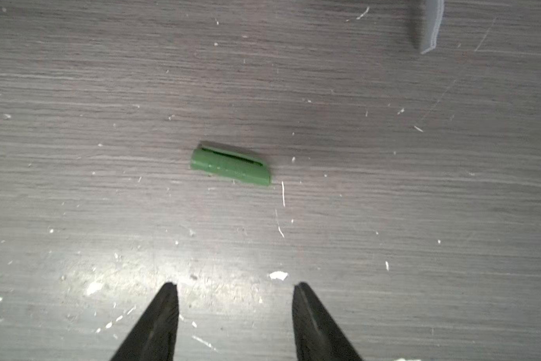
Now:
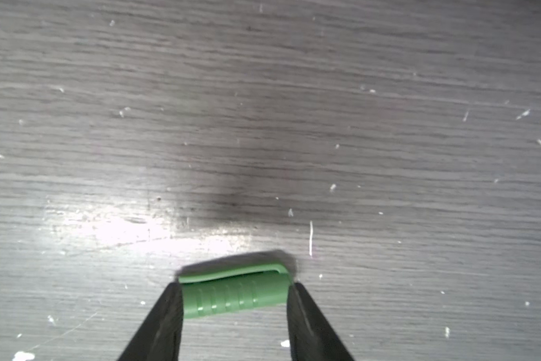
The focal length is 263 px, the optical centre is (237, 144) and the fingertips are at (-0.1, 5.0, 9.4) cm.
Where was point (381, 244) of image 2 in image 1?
[329, 197]
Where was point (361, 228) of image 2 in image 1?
[314, 186]
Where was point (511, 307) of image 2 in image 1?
[428, 244]
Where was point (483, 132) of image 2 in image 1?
[379, 122]
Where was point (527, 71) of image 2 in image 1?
[396, 87]
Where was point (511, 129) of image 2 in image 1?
[396, 120]
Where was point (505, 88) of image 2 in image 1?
[386, 97]
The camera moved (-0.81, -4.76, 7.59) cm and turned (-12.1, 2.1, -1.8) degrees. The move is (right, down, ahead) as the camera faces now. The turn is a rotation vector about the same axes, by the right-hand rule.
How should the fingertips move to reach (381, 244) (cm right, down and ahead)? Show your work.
Match in image 1: (329, 197)
Lens distortion: small
Corrected for the turn = (329, 197) rotated by (12.1, -2.1, 1.8) degrees = (316, 143)
Parallax in y = 143 - 244 = -101 px
Pixels from centre = 143 - 144 = -1 px
Depth = (focal length * move down - pixels from centre * move ahead) / parallax = (263 * (-4.76) - (-1) * 7.59) / (-101) = (-1251.88 - (-7.59)) / (-101) = -1244.29 / (-101) = 12.3 cm
Right of the camera ≈ 6.8 cm
Down from the camera ≈ 4.4 cm
From the fingertips = (right, down, depth) - fingertips = (6.8, 4.4, 12.3) - (-0.1, 5.0, 9.4) = (6.9, -0.6, 2.9) cm
Between the fingers? no
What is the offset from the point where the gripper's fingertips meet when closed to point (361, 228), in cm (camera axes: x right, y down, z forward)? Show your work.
Match in image 1: (314, 186)
Lens distortion: small
Corrected for the turn = (314, 186) rotated by (12.1, -2.1, 1.8) degrees = (302, 132)
Parallax in y = 132 - 228 = -96 px
Pixels from centre = 132 - 144 = -12 px
Depth = (focal length * move down - pixels from centre * move ahead) / parallax = (263 * (-4.76) - (-12) * 7.59) / (-96) = (-1251.88 - (-91.08)) / (-96) = -1160.8 / (-96) = 12.1 cm
Right of the camera ≈ 5.7 cm
Down from the camera ≈ 3.6 cm
From the fingertips = (right, down, depth) - fingertips = (5.7, 3.6, 12.1) - (-0.1, 5.0, 9.4) = (5.8, -1.4, 2.7) cm
Between the fingers? no
